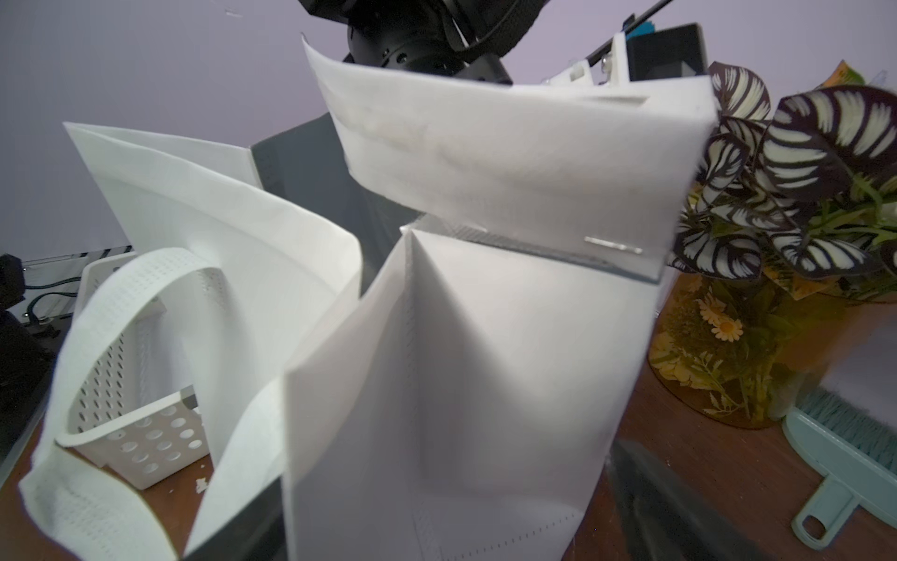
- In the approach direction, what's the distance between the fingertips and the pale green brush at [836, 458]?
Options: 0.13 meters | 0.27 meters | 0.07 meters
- 0.13 meters
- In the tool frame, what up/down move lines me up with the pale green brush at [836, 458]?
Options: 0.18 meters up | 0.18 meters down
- 0.18 meters down
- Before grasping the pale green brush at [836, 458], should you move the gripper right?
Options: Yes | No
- Yes
